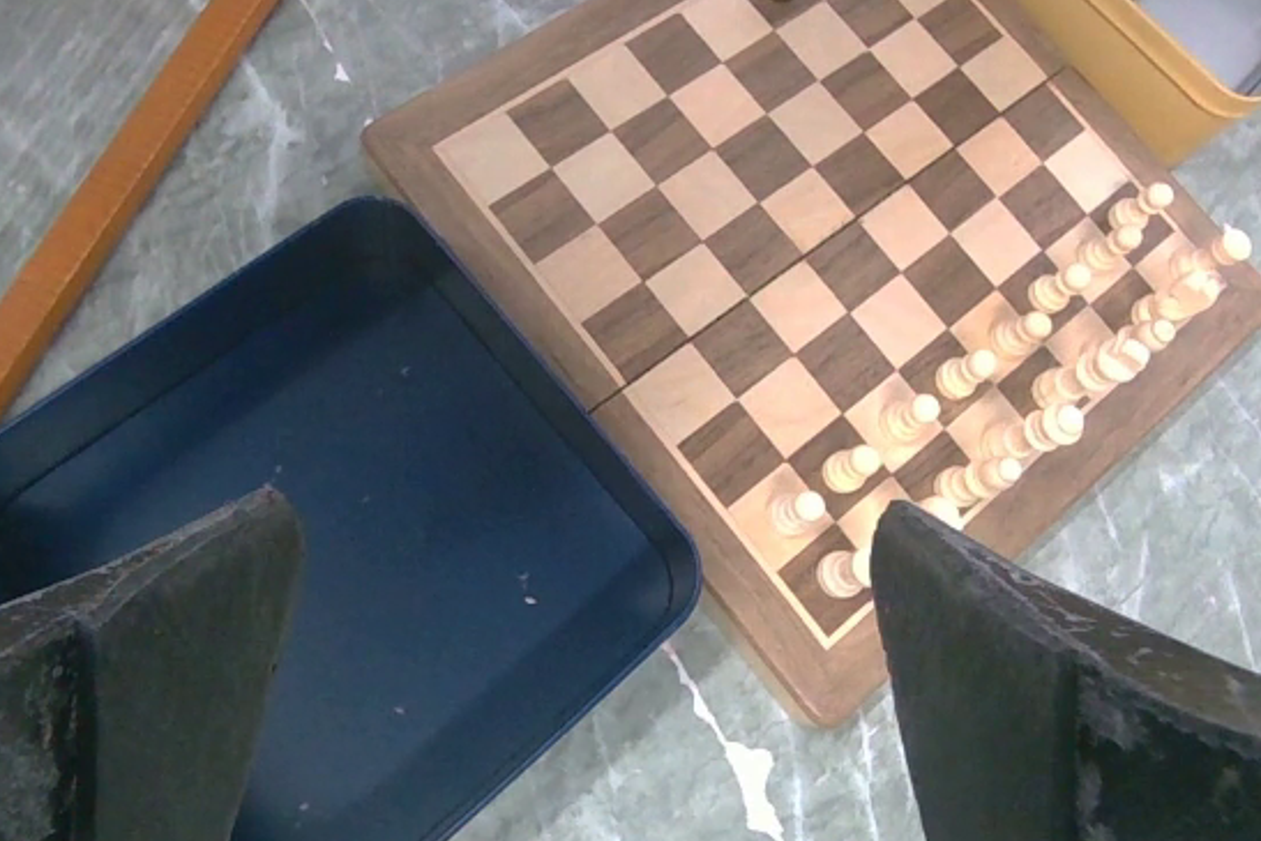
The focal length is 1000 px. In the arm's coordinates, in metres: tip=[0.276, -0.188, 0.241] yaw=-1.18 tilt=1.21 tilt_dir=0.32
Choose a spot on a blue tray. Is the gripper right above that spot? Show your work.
Blue tray: at (409, 408)
Where the gripper would land: (497, 634)
Gap right in the picture ≈ -0.038 m
Gap up in the picture ≈ 0.084 m
Picture right, in the arm's axes = (cos(yaw), sin(yaw)) = (cos(-1.18), sin(-1.18)) = (0.381, -0.925)
Picture up, in the arm's axes = (-sin(yaw), cos(yaw)) = (0.925, 0.381)
Move = gap right · picture right + gap up · picture up = -0.038 · (0.381, -0.925) + 0.084 · (0.925, 0.381) = (0.063, 0.067) m
Goal = tip + move = (0.276, -0.188) + (0.063, 0.067) = (0.339, -0.121) m
Length of the move = √(0.063² + 0.067²) = 0.092 m
Lined up (within 0.02 m)? 0.092 ≥ 0.02, so no
